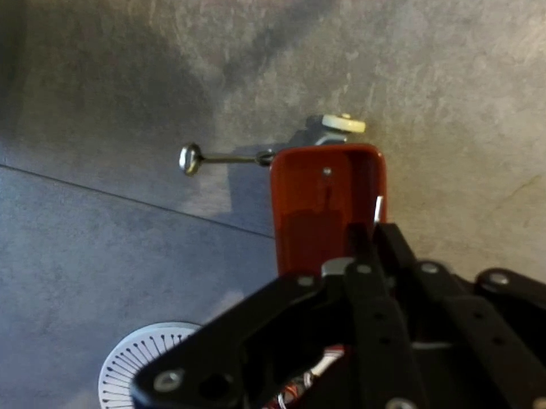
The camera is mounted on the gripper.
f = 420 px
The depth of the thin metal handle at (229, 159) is 21.8 cm.
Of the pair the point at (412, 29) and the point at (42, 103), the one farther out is the point at (42, 103).
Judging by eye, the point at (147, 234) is 24.2 cm from the camera.
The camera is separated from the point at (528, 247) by 21.8 cm.
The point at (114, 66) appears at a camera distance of 21.9 cm.
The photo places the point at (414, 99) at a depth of 20.5 cm.
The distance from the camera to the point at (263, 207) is 22.9 cm.
